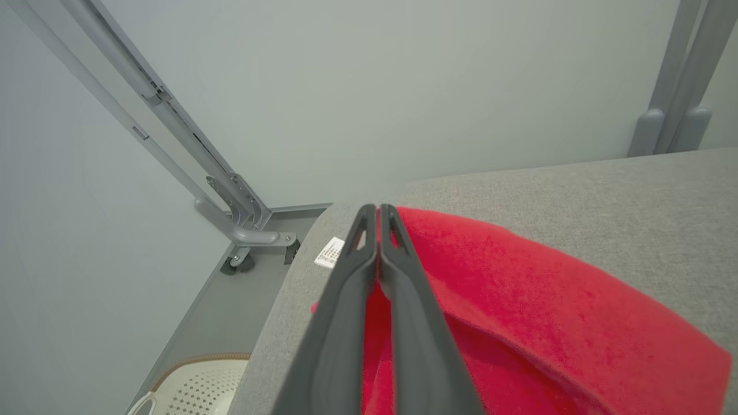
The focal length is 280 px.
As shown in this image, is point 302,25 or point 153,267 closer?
point 302,25

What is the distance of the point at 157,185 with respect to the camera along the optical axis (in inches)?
26.05

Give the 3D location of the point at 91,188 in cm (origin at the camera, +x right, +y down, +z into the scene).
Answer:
(-54.6, -2.1, 53.4)

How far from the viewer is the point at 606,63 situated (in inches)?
17.23

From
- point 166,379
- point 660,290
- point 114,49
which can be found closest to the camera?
point 660,290

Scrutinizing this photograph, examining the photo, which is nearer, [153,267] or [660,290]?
[660,290]

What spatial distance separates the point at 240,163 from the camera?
2.644 feet

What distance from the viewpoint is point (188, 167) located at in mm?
762

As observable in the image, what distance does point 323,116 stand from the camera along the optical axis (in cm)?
63.2

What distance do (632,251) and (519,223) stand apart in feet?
0.268

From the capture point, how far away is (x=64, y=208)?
0.488m

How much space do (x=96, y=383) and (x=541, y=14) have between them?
100.3 centimetres

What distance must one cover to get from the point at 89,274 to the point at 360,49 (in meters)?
0.667

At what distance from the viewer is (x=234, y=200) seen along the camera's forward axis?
2.908ft

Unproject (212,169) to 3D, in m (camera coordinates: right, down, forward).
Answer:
(-0.454, -0.086, 0.814)

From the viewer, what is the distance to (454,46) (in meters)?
0.474

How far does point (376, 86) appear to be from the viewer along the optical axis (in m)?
0.556

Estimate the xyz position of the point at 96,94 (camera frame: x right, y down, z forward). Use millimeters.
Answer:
(-561, -214, 554)

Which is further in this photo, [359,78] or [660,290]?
[359,78]

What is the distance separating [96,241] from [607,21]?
3.173 ft

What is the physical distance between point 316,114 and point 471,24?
0.351 meters

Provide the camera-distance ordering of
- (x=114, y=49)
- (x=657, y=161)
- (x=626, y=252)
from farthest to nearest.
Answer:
1. (x=114, y=49)
2. (x=657, y=161)
3. (x=626, y=252)

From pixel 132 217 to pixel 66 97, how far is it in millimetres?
262
